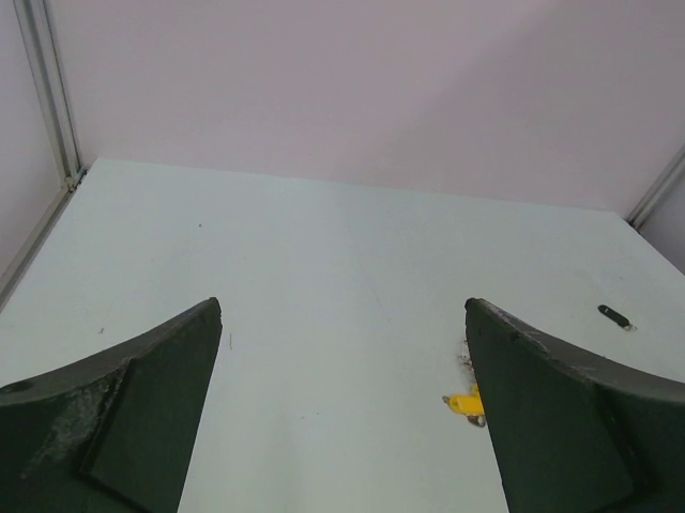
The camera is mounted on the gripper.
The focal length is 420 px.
Input: in the picture how much farther away pixel x=485, y=279 is than pixel x=499, y=339
(in cm)
Output: approximately 55.7cm
Input: Assess if the yellow key at x=465, y=404 is at a larger distance from the camera than pixel x=174, y=175.
Output: nope
Input: Give me the range from the camera to pixel x=213, y=379. (in cm)
Output: approximately 44.1cm
Input: Is pixel x=154, y=223 farther from the camera than pixel x=437, y=472, or is it the other way around?
Output: pixel x=154, y=223
Input: Looking at this photo, what's the depth of pixel x=356, y=412 in cm?
Output: approximately 44.9cm
